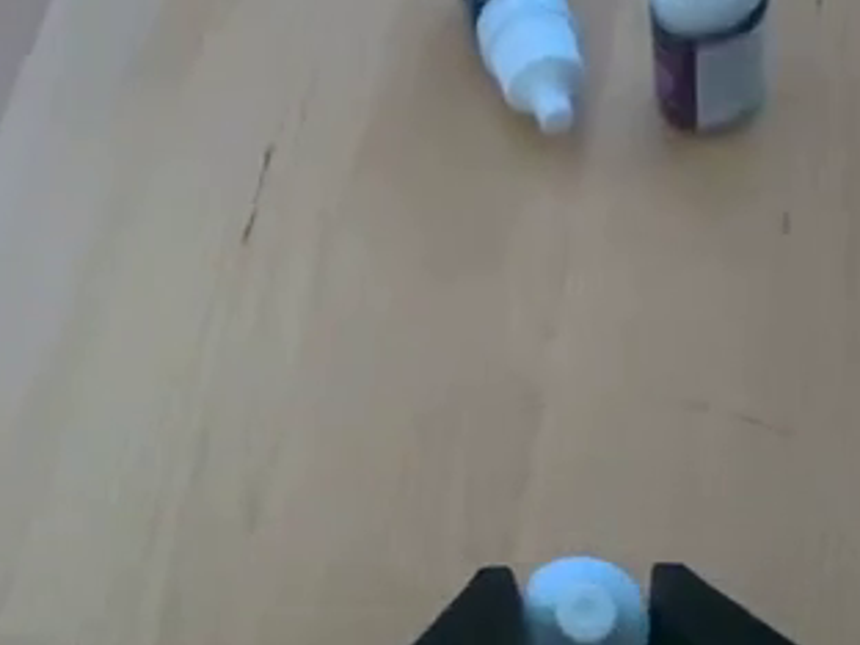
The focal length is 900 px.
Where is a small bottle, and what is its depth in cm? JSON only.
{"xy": [698, 108], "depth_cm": 15.5}
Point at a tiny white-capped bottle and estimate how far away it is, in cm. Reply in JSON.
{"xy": [582, 594], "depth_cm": 9.4}
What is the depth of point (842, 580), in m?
0.132
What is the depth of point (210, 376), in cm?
17.0
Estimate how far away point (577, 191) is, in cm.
16.5
